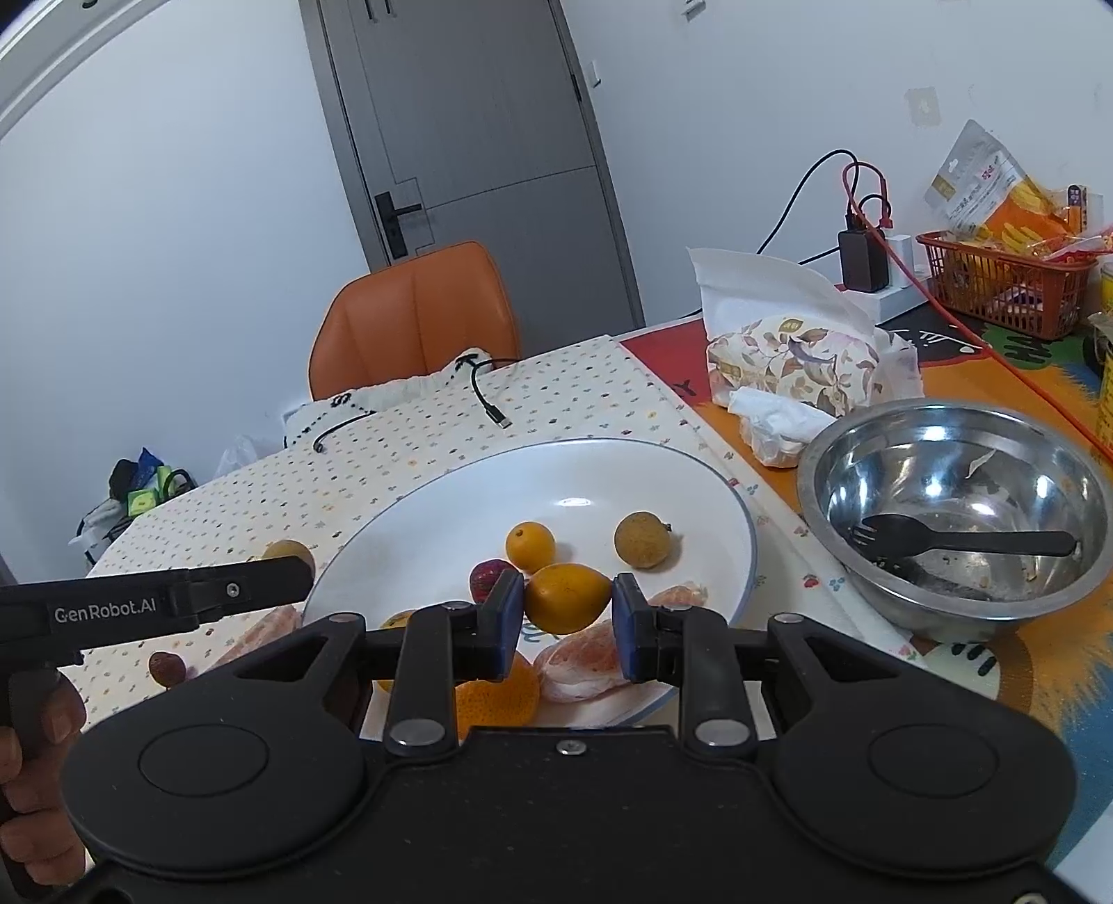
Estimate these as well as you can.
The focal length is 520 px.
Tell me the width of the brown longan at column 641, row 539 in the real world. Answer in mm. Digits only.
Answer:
28
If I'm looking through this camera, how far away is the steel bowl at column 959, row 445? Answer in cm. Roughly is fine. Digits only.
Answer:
20
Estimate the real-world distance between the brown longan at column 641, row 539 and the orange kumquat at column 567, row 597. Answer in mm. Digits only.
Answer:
109
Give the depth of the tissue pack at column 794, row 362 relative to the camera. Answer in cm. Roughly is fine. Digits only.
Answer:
30
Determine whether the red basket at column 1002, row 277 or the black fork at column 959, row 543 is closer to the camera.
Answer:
black fork
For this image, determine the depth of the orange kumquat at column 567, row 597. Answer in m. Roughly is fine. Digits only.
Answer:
0.13
